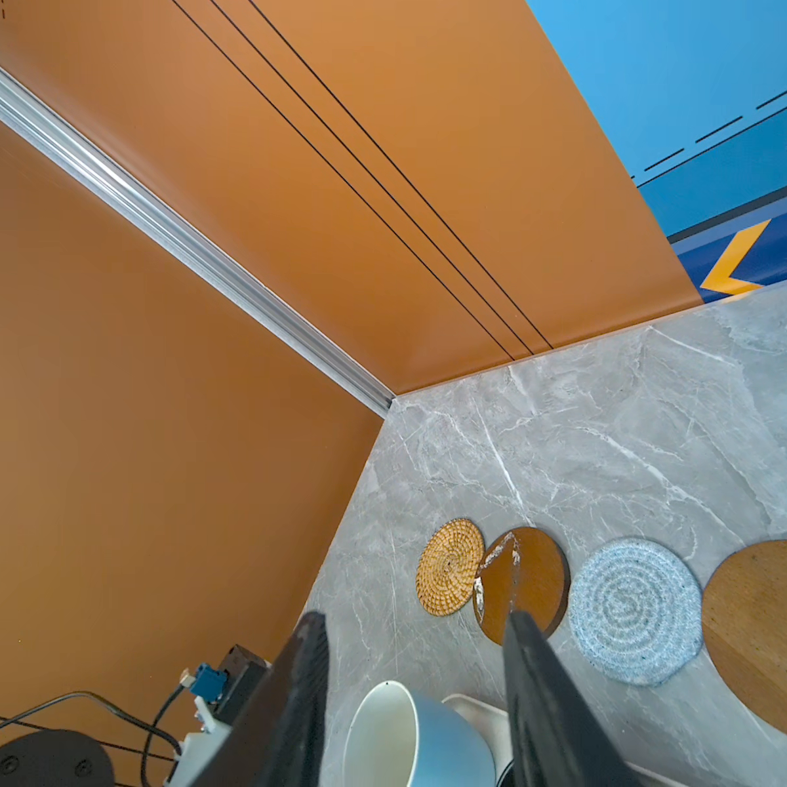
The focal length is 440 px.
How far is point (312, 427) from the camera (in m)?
0.85
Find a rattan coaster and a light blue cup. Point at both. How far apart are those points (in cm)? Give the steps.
Rattan coaster: at (452, 553), depth ≈ 53.0 cm
Light blue cup: at (391, 749), depth ≈ 35.8 cm
Difference across the image ≈ 10.6 cm
Depth difference = 53.0 − 35.8 = 17.2 cm
Total distance = √(difference across the image² + depth difference²) = √(10.6² + 17.2²) = 20.2 cm
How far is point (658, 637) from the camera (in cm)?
32.7
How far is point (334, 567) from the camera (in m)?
0.71
